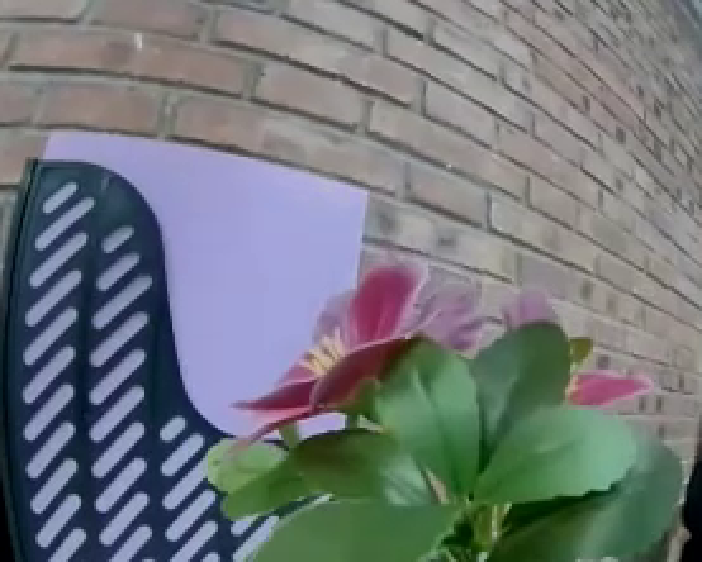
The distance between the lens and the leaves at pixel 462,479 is 0.055 metres.
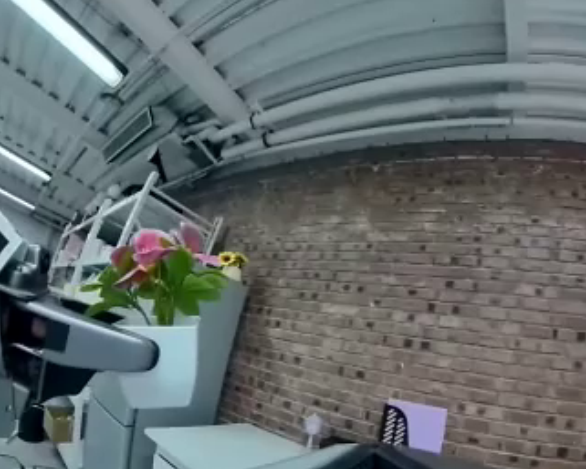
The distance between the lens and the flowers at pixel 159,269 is 0.219 metres.
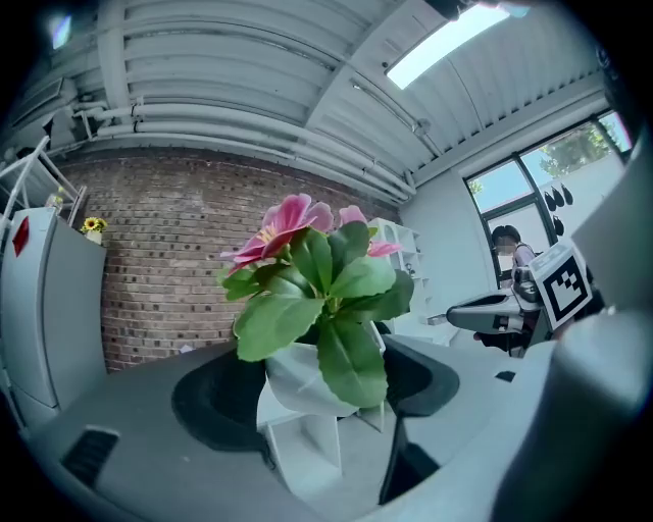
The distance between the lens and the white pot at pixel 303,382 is 0.085 metres.
